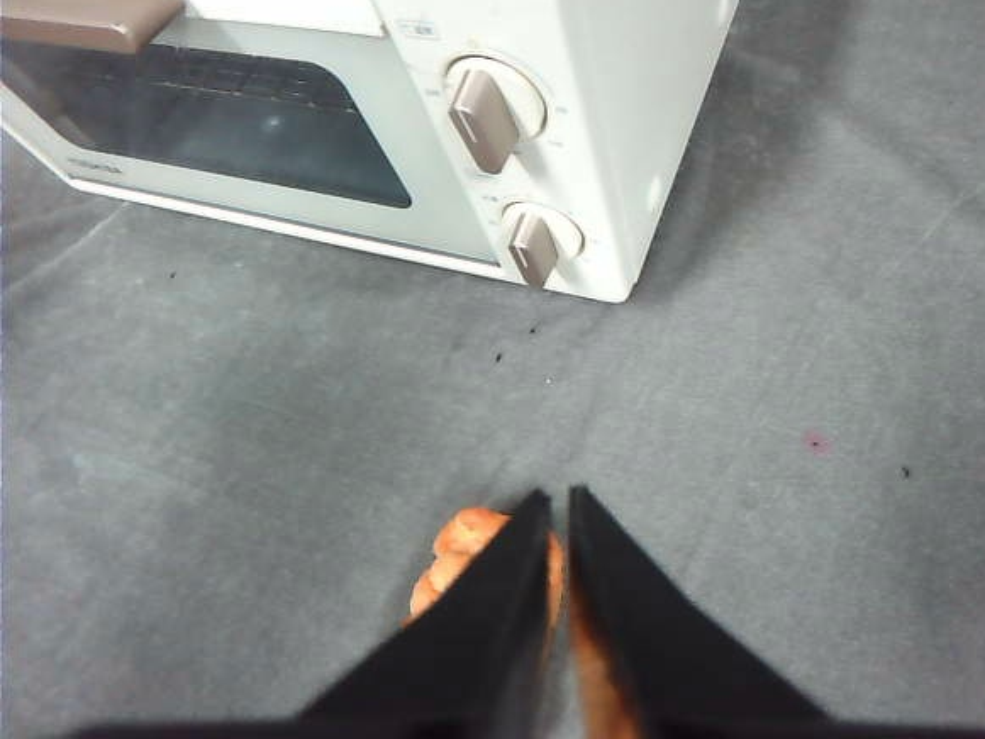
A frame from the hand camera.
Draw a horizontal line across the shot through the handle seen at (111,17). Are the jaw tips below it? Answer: Yes.
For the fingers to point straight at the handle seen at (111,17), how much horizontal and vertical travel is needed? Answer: I'd say 15.1 cm left and 7.7 cm up.
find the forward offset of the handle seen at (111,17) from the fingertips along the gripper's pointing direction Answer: The handle seen at (111,17): 17.6 cm.
